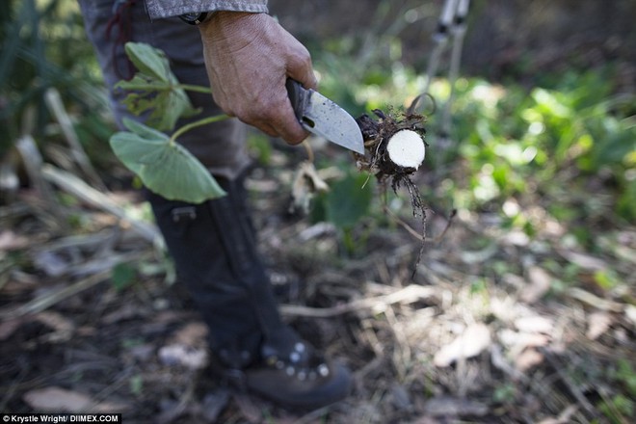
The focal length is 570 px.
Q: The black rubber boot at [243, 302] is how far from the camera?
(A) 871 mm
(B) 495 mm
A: A
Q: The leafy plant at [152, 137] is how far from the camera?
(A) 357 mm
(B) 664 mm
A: B
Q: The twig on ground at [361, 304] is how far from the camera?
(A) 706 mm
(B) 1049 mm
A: B
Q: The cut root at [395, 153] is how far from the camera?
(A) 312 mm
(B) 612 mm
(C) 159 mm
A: B
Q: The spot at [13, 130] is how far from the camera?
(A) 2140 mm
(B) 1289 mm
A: B
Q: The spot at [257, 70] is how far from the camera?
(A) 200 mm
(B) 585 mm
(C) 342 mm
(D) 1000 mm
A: B
